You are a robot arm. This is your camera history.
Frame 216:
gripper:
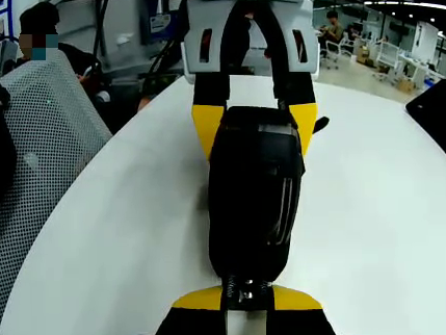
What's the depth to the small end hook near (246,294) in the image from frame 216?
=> 10.5 centimetres
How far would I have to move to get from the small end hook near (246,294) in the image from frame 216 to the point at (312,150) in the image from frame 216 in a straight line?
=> 18.2 centimetres
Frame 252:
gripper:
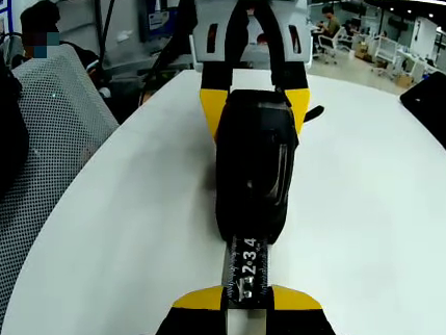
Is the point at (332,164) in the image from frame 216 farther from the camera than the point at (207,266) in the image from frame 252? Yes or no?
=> yes
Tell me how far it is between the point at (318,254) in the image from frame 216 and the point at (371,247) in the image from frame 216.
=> 4.9 centimetres
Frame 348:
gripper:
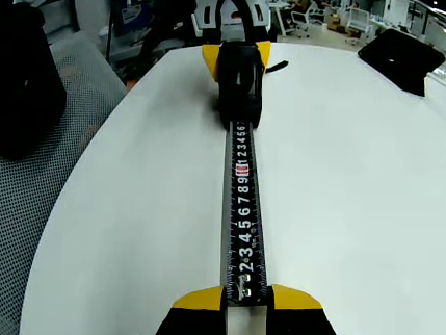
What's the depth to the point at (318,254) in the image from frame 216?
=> 13.9 centimetres
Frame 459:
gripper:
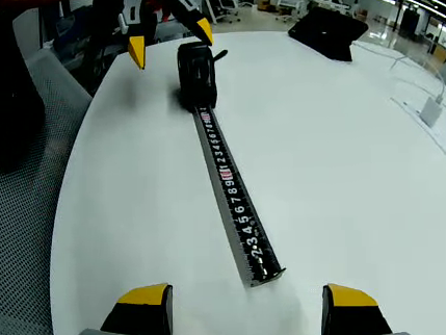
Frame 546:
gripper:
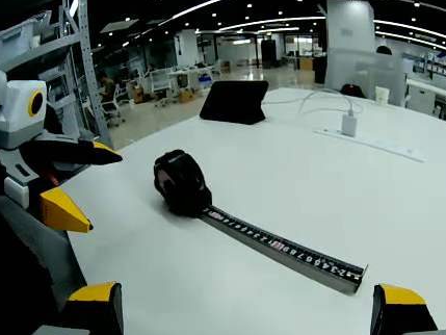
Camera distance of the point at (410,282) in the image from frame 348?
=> 10.2 centimetres
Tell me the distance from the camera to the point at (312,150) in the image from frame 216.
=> 23.6 centimetres
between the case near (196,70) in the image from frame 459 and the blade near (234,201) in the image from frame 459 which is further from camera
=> the case
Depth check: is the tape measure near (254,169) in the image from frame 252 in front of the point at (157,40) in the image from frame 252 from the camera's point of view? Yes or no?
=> yes
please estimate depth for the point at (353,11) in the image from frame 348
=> 285.1 centimetres
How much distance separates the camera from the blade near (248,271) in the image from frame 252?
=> 11.6 centimetres
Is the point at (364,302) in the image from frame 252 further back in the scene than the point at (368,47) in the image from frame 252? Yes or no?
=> no
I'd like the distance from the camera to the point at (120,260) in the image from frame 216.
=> 14.1 centimetres
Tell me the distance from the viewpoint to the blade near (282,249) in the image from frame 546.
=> 22.6 centimetres
